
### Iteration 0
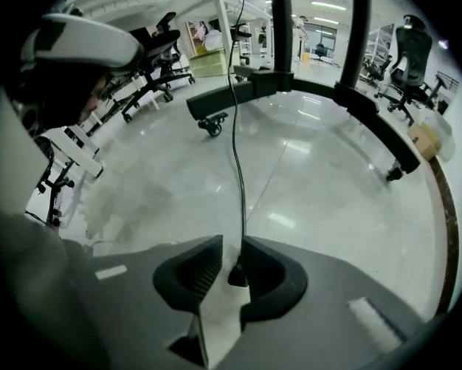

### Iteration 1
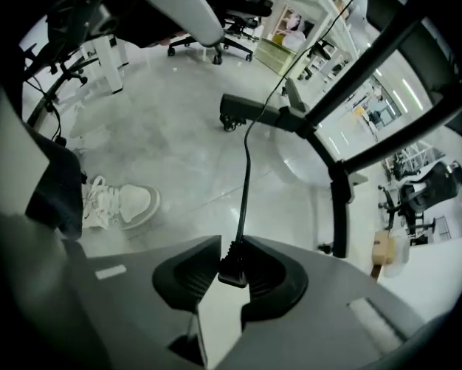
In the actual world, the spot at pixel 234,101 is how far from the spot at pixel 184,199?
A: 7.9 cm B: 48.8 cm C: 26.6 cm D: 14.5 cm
C
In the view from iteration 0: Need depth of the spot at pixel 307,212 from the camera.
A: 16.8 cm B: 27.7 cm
A
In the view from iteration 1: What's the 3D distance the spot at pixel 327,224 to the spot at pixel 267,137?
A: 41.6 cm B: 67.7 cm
A
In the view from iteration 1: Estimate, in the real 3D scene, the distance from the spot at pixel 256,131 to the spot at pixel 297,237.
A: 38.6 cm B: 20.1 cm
A
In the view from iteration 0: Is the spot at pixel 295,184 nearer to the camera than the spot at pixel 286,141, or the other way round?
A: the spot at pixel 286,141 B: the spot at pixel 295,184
B
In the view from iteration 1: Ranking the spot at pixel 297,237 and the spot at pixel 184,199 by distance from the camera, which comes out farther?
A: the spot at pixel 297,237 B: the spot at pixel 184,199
A
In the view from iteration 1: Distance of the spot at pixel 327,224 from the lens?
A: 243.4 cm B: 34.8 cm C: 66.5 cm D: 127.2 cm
B
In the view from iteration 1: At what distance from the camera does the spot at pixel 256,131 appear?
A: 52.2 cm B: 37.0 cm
B
